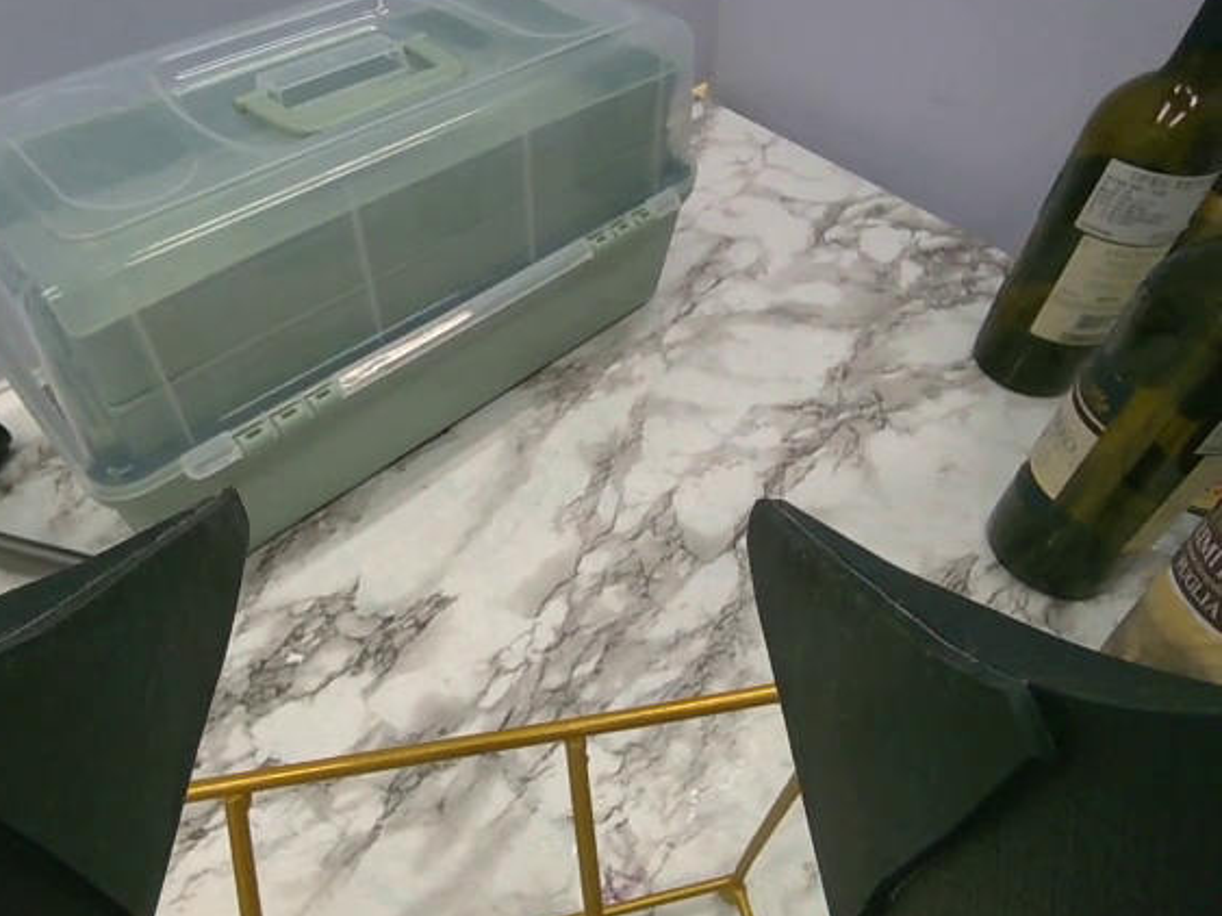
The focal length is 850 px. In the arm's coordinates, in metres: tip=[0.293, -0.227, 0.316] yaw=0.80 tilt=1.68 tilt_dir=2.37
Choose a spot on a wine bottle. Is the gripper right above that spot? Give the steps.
Wine bottle: pixel (1170, 630)
Spot straight below the gripper: below the image
Gap right in the image ≈ 0.262 m
Gap up in the image ≈ 0.087 m
Image right, in the arm's axes = (cos(yaw), sin(yaw)) = (cos(0.80), sin(0.80)) = (0.697, 0.717)
Image up, in the arm's axes = (-sin(yaw), cos(yaw)) = (-0.717, 0.697)
Move = gap right × image right + gap up × image up = 0.262 × (0.697, 0.717) + 0.087 × (-0.717, 0.697) = (0.120, 0.248) m
New position = tip + move = (0.293, -0.227) + (0.120, 0.248) = (0.413, 0.021) m
Length of the move = √(0.120² + 0.248²) = 0.276 m
Lined up (within 0.02 m)? 0.276 ≥ 0.02, so no
